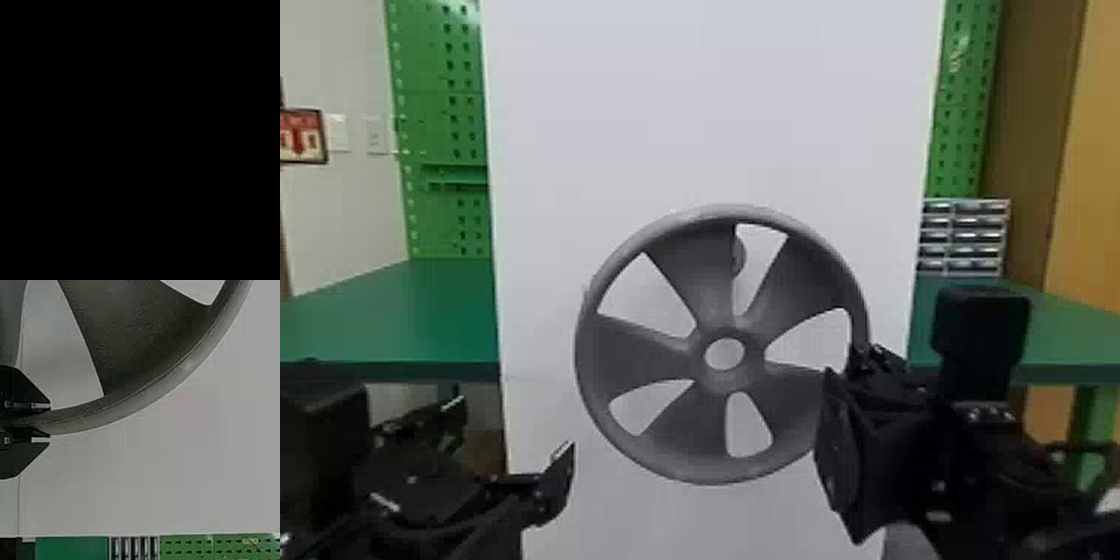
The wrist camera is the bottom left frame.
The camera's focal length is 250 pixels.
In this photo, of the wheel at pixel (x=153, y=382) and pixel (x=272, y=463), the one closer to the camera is the wheel at pixel (x=153, y=382).
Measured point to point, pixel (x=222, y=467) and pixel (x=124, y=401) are 29.8 cm apart.
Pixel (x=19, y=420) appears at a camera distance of 14.3 cm.
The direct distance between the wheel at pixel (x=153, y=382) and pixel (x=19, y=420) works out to 7.8 cm.
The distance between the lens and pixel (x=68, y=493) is 39.1 cm.
